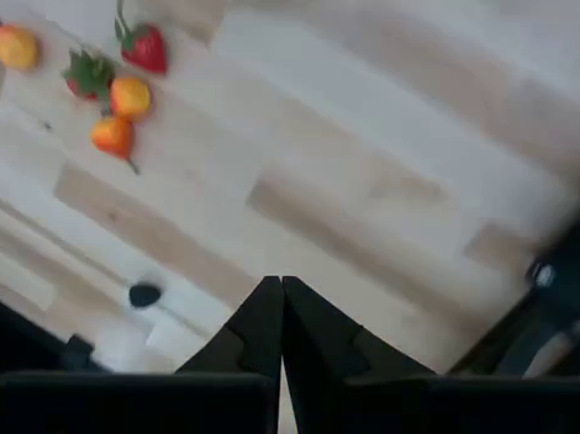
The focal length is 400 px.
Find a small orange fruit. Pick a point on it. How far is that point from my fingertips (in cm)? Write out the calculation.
Where the fingertips would meet: pixel (283, 291), depth ≈ 10.9 cm
Small orange fruit: pixel (132, 99), depth ≈ 28.9 cm
Ahead = object depth - fingertip depth = 28.9 - 10.9 = 18.0 cm
Right of the fingertips ≈ -9.1 cm
Down from the fingertips ≈ -10.8 cm
Distance = √(ahead² + right² + down²) = √(18.0² + (-9.1)² + (-10.8)²) = 22.9 cm
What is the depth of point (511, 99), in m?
0.261
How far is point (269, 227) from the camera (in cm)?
32.4
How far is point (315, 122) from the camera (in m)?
0.291
